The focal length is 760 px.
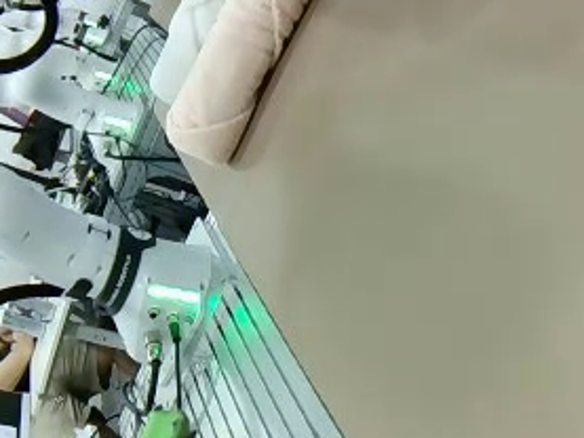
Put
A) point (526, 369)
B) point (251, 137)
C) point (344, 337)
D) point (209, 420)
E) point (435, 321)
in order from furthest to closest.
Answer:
point (209, 420), point (251, 137), point (344, 337), point (435, 321), point (526, 369)

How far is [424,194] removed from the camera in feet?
1.44

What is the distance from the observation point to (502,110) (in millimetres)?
398

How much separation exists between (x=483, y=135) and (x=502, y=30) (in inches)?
2.69

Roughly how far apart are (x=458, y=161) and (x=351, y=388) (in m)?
0.15

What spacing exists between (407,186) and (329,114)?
158mm

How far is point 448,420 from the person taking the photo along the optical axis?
35.4 centimetres

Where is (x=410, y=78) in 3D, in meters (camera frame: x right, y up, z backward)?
(0.078, 0.095, -0.503)

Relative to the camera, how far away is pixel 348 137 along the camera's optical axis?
553 millimetres

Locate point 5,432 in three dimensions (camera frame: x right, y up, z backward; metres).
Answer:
(-0.541, -0.385, -1.314)

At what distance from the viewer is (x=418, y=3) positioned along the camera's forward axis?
0.53 meters

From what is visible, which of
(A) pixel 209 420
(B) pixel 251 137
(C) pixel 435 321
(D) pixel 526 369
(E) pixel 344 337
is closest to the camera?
(D) pixel 526 369

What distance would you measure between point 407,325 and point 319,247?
140mm

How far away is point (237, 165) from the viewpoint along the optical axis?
0.75 meters

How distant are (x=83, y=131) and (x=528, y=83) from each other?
1.89 m

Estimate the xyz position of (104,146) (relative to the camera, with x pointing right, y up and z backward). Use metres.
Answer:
(-0.536, 0.205, -2.124)

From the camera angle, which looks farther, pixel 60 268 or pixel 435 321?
pixel 60 268

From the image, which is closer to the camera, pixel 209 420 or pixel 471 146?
pixel 471 146

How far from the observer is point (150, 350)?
3.594ft

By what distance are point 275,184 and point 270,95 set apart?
0.12 metres

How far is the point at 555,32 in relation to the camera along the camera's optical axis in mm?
378

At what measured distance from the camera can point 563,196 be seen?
334mm

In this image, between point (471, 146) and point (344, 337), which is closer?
point (471, 146)
